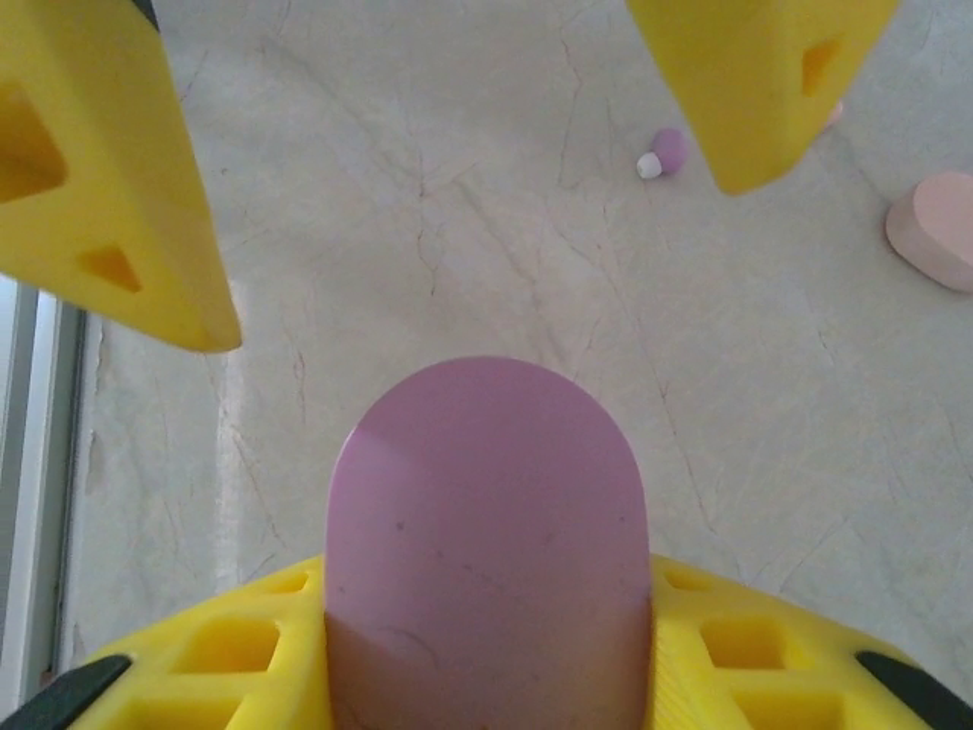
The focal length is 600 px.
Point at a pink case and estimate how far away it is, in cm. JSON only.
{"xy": [935, 228], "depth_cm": 26.2}
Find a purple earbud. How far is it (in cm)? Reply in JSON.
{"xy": [662, 152], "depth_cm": 29.1}
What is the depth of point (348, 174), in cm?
29.2
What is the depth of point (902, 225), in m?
0.272
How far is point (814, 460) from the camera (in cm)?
26.1
